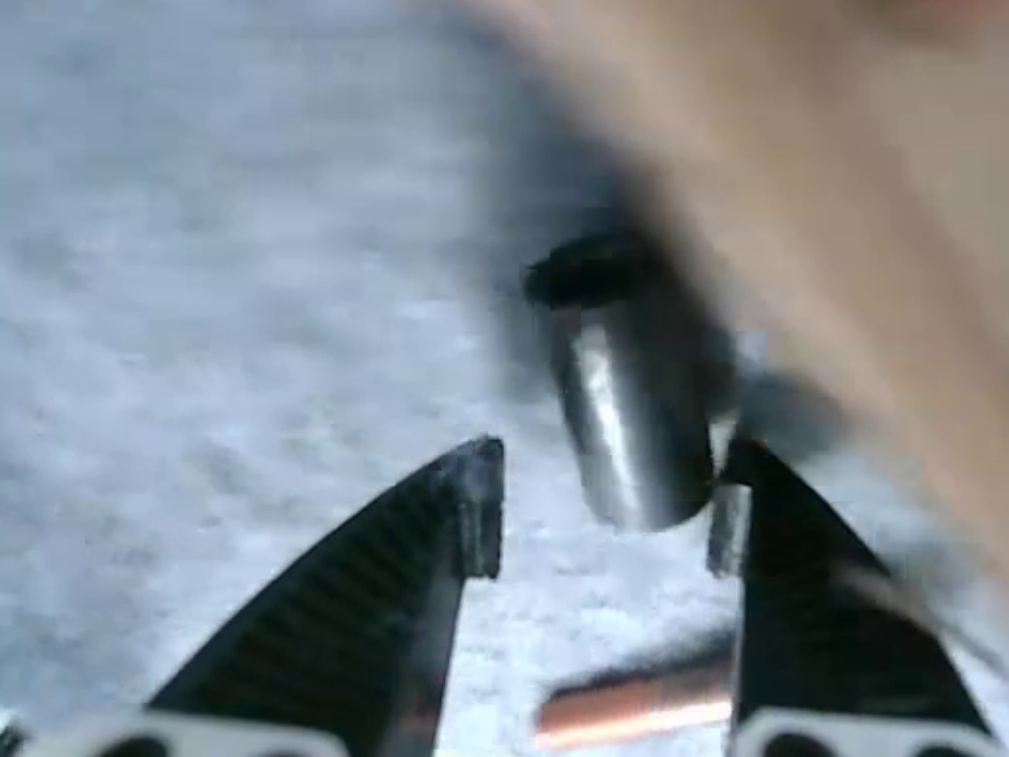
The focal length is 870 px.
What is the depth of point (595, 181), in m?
0.10
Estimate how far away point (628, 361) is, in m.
0.10
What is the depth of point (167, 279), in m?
0.12
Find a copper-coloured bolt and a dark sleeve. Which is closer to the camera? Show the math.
Copper-coloured bolt: pixel (632, 707), depth ≈ 15.5 cm
Dark sleeve: pixel (626, 397), depth ≈ 10.5 cm
Compare the depths: 10.5 < 15.5
Answer: dark sleeve
